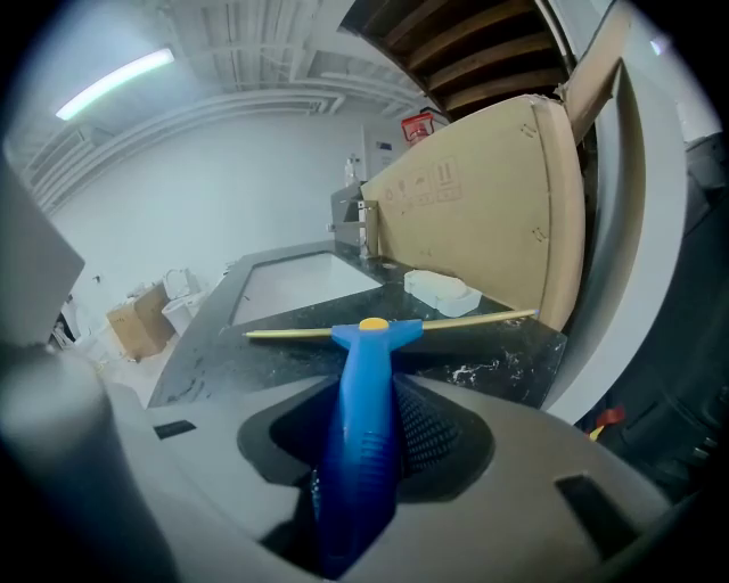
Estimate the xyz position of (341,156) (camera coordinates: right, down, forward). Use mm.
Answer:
(-372, -2011, 2186)

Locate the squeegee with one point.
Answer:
(363, 343)

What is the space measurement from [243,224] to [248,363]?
2.497 meters

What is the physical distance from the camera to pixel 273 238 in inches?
86.19

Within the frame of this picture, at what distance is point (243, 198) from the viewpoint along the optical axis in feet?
5.914

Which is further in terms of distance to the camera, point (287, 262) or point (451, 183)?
point (287, 262)

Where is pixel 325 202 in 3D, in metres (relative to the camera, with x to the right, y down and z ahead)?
(-0.606, -1.315, 2.357)

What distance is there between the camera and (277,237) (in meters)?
2.210

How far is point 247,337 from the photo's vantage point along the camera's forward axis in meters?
0.206

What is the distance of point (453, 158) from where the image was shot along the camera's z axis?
209 mm

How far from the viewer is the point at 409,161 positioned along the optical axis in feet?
0.962

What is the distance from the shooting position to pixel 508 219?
182 millimetres

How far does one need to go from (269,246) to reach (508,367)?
2.641 metres

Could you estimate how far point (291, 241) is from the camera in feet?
7.651

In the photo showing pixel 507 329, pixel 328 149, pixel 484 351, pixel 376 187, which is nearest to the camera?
pixel 484 351

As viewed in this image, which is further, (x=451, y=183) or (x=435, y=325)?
(x=451, y=183)

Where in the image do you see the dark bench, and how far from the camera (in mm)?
(491, 343), 170 mm

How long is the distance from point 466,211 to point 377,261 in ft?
1.003

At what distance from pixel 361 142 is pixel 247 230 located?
2.166m
